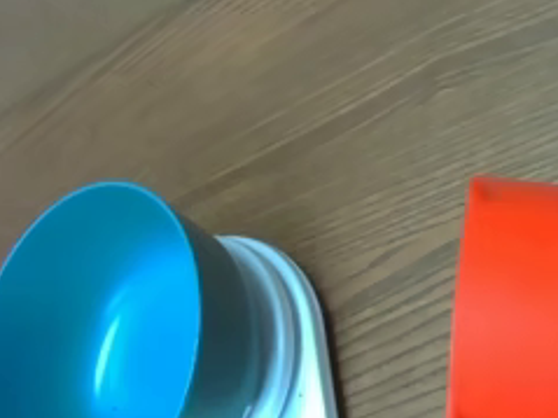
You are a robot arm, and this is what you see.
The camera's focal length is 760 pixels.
| closer: the point at column 164, row 19 or the orange scoop @ column 540, row 353 | the orange scoop @ column 540, row 353 |
| the point at column 374, row 108 depth from viewpoint | 44.7 cm |
| the point at column 194, row 150 depth | 54.1 cm |
| the point at column 542, row 169 camera range | 36.2 cm |
| the point at column 314, row 73 depth from viewpoint | 49.0 cm |
| estimated depth of the point at column 257, row 75 | 52.3 cm |
